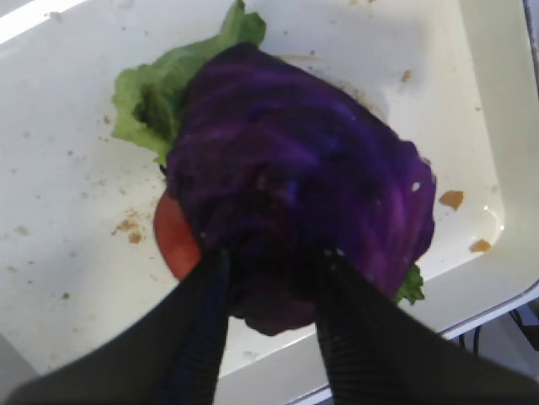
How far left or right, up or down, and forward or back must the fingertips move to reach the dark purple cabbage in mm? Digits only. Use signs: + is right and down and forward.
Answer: (+2, -34, +0)
